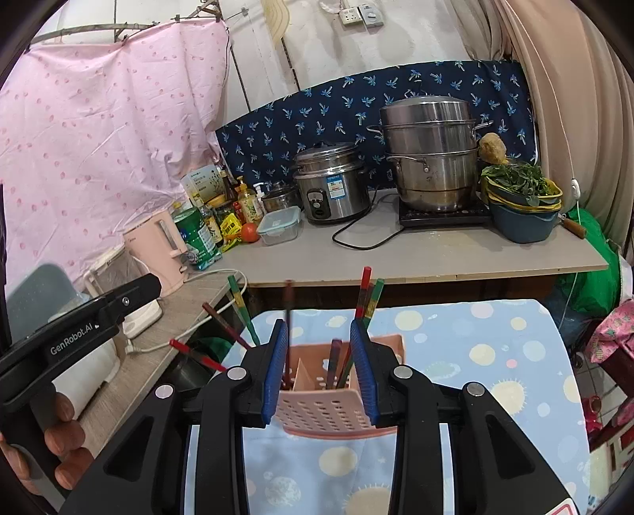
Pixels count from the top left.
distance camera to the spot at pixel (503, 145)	0.552 meters.
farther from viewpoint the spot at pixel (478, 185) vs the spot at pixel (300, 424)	The spot at pixel (478, 185).
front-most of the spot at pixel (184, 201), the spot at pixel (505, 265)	The spot at pixel (505, 265).
